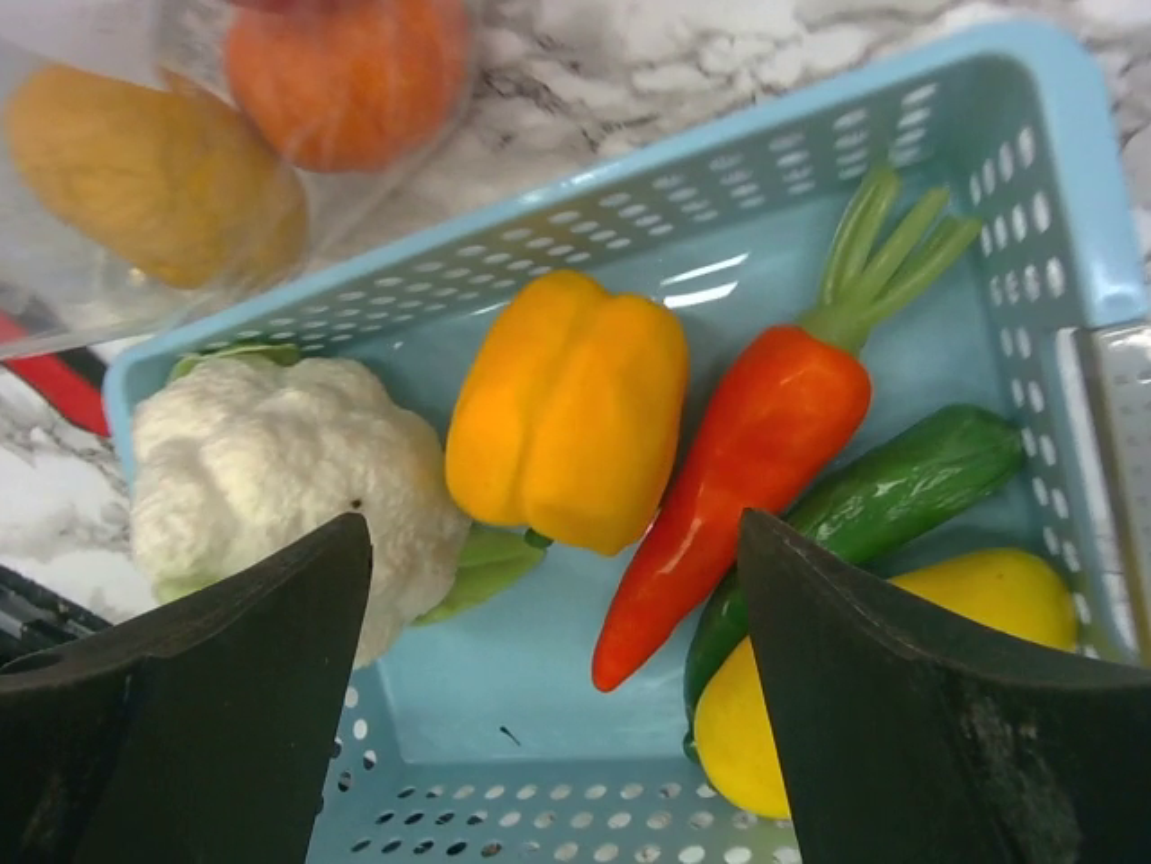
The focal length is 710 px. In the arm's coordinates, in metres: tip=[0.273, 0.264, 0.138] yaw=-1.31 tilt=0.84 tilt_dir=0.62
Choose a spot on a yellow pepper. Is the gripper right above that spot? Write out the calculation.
Yellow pepper: at (567, 405)
Going straight down, the gripper lands at: (637, 482)
Error right in the image ≈ -0.018 m
Error up in the image ≈ 0.023 m
Image right, in the arm's axes = (cos(yaw), sin(yaw)) = (cos(-1.31), sin(-1.31)) = (0.258, -0.966)
Image up, in the arm's axes = (-sin(yaw), cos(yaw)) = (0.966, 0.258)
Move = error right * image right + error up * image up = -0.018 * (0.258, -0.966) + 0.023 * (0.966, 0.258) = (0.018, 0.023) m
Goal = tip + move = (0.273, 0.264) + (0.018, 0.023) = (0.291, 0.287) m
Length of the move = sqrt(0.018^2 + 0.023^2) = 0.029 m
Lined up (within 0.02 m)? 0.029 >= 0.02, so no
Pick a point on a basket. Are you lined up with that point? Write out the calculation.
Basket: at (1097, 180)
Going straight down, the gripper lands at: (637, 482)
Error right in the image ≈ 0.102 m
Error up in the image ≈ 0.070 m
Image right, in the arm's axes = (cos(yaw), sin(yaw)) = (cos(-1.31), sin(-1.31)) = (0.258, -0.966)
Image up, in the arm's axes = (-sin(yaw), cos(yaw)) = (0.966, 0.258)
Move = error right * image right + error up * image up = 0.102 * (0.258, -0.966) + 0.070 * (0.966, 0.258) = (0.094, -0.080) m
Goal = tip + move = (0.273, 0.264) + (0.094, -0.080) = (0.367, 0.184) m
Length of the move = sqrt(0.094^2 + (-0.080)^2) = 0.123 m
Lined up (within 0.02 m)? 0.123 >= 0.02, so no
